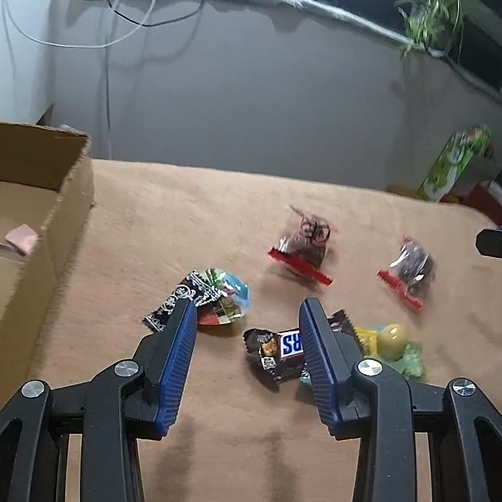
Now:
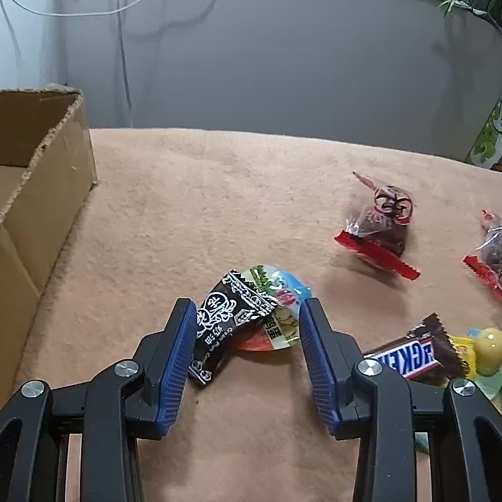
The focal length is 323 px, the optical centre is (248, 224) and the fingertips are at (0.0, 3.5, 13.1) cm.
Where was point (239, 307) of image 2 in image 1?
[197, 294]
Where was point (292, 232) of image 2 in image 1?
[238, 247]
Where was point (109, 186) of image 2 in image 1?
[105, 208]
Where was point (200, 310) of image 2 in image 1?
[171, 296]
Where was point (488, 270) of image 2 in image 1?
[399, 282]
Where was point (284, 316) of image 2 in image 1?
[227, 302]
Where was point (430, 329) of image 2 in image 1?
[338, 321]
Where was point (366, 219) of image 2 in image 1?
[292, 240]
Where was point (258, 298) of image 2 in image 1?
[210, 290]
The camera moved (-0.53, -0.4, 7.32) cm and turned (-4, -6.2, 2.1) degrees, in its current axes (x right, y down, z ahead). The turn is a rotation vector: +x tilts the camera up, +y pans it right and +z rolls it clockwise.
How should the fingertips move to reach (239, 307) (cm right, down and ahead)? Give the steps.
Same point in image 1: (197, 294)
Lens distortion: small
Corrected for the turn = (197, 294) rotated by (4, 6.2, -2.1) degrees = (235, 271)
Parallax in y = 271 - 307 = -36 px
Pixels from centre = 271 - 224 = 47 px
Depth = (focal length · move down - pixels from centre · move ahead) / parallax = (323 · (-0.4) - 47 · 7.32) / (-36) = (-129.2 - 344.04) / (-36) = -473.24 / (-36) = 13.1 cm
Right of the camera = (x - centre x) · depth / focal length = (239 - 248) · 13.1 / 323 = -0.4 cm
Down from the camera = (y - centre y) · depth / focal length = (307 - 224) · 13.1 / 323 = 3.4 cm
Offset = (right, down, depth) - fingertips = (-0.4, 3.4, 13.1) - (0.0, 3.5, 13.1) = (-0.4, -0.1, 0.0) cm
If I closed now, would that point be between the fingertips? yes
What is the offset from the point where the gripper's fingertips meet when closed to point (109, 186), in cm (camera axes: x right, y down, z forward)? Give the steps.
Same point in image 1: (105, 208)
Lens distortion: too large to triangulate
Depth ≈ 19.8 cm
Right of the camera ≈ -9.1 cm
Down from the camera ≈ -2.5 cm
Offset = (right, down, depth) - fingertips = (-9.1, -2.5, 19.8) - (0.0, 3.5, 13.1) = (-9.1, -6.0, 6.7) cm
If I closed now, would that point be between the fingertips? no
